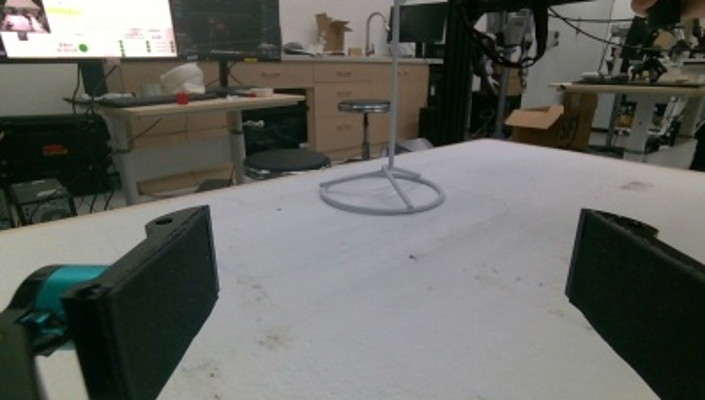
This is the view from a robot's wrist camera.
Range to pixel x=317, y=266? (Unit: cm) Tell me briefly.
Pixel x=317, y=266 lies at roughly 28.4cm from the camera.
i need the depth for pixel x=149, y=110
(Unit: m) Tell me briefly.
Looking through the camera, pixel x=149, y=110 is about 1.280m away.
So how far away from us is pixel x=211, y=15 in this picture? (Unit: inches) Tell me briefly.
The distance between the lens and pixel x=211, y=15 is 69.5in.
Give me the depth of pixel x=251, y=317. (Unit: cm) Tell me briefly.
The distance between the lens and pixel x=251, y=317 is 22.2cm.
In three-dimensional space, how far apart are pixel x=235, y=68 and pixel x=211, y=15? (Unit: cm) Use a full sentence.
A straight line from pixel x=235, y=68 to pixel x=211, y=15 would be 42.5cm long.
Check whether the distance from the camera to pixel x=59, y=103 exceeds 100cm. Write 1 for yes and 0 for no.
1
